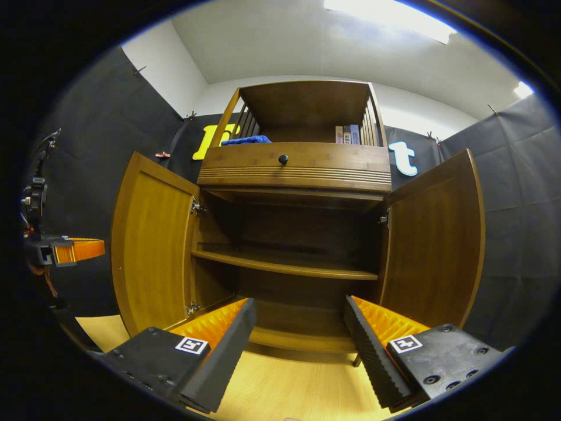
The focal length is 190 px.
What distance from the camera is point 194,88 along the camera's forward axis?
1.58m

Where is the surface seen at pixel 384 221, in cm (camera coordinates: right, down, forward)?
(25.3, 3.1, 40.6)

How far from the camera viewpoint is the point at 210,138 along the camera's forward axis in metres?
1.06

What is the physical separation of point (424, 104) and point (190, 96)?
263.7cm

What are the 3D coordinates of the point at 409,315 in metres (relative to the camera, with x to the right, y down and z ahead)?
(0.218, 0.208, 0.220)

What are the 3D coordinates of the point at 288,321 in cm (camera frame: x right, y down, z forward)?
(1.9, 46.5, 58.2)

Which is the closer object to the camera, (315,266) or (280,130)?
(315,266)

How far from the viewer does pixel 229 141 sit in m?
0.60

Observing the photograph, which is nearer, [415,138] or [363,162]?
[363,162]

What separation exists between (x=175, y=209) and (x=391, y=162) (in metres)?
1.15

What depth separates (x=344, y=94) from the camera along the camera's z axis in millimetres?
645

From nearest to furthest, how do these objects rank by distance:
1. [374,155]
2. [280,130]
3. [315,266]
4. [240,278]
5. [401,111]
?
[374,155]
[315,266]
[240,278]
[280,130]
[401,111]

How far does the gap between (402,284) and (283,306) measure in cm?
58.7

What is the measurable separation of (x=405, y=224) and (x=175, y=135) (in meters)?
1.43

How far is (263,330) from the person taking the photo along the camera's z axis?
1.628 feet

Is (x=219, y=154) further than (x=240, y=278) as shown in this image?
No

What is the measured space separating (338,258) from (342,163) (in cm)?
46.7

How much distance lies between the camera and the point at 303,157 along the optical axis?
48.2cm

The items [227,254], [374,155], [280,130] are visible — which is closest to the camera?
[374,155]

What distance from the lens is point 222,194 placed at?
57.6cm

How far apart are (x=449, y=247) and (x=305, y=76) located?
7.420ft

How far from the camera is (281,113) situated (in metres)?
0.85

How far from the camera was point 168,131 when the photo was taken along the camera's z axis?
1.01m
